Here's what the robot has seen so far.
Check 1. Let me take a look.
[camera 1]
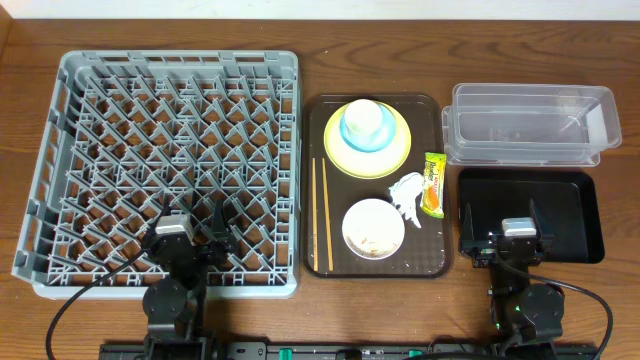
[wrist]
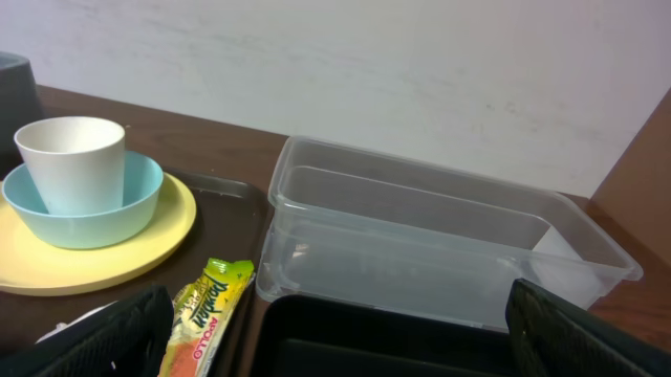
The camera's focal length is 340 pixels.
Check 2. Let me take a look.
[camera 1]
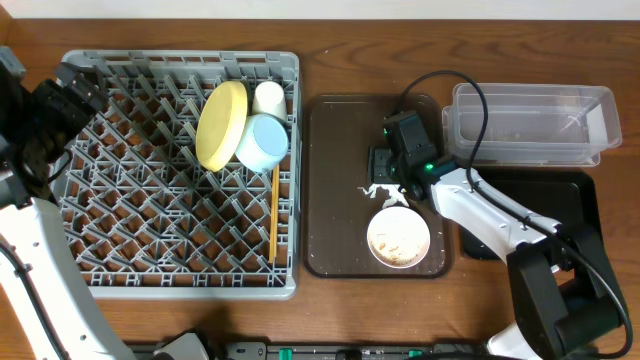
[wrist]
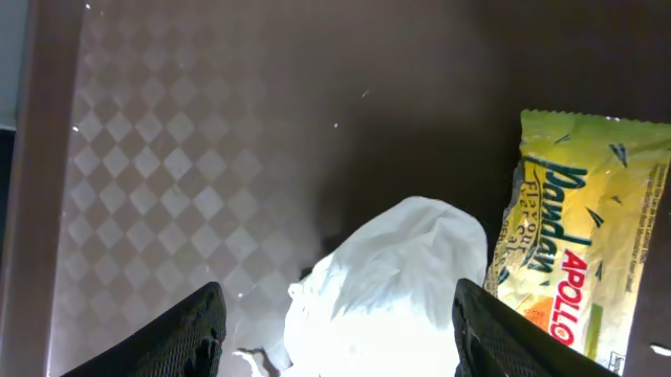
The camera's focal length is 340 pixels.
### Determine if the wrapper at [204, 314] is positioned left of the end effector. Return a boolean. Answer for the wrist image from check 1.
true

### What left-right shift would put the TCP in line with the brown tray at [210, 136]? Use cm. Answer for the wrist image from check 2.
5.8 to the left

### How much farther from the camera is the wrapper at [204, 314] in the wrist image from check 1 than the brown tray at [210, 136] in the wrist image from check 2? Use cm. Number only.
8.2

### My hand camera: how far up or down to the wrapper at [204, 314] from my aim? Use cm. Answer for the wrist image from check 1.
11.2 down

